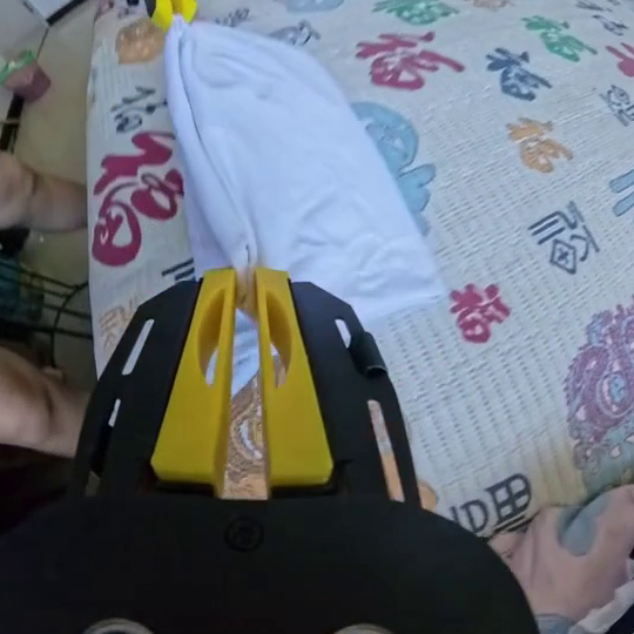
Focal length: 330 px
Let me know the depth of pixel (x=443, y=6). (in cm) Approximately 29.5 centimeters
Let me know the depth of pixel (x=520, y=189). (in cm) Approximately 24.2 centimeters
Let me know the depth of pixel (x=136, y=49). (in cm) Approximately 35.0 centimeters
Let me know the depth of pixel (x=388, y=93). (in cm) Approximately 27.2 centimeters
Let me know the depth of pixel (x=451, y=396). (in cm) Approximately 22.3 centimeters
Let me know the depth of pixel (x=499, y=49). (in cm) Approximately 26.9 centimeters
